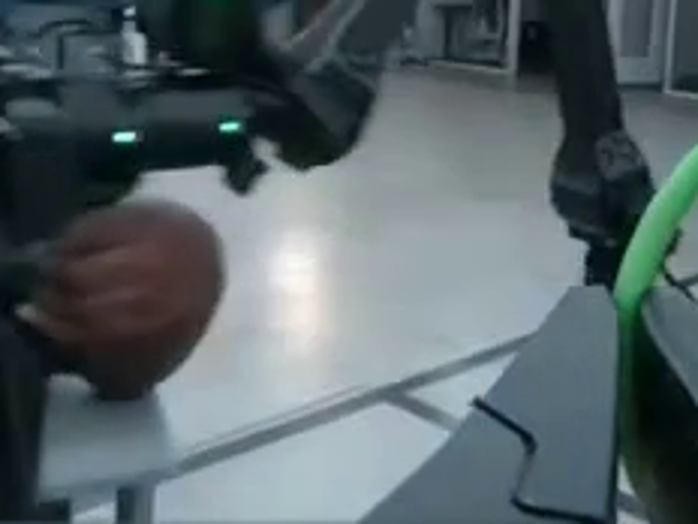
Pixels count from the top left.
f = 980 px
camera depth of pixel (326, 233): 4.265 meters
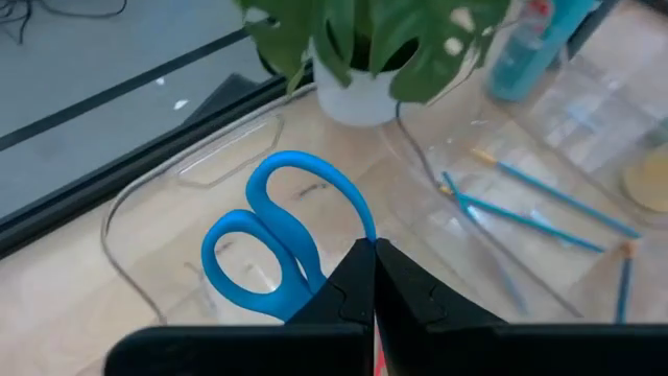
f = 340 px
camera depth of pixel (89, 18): 1.578 meters
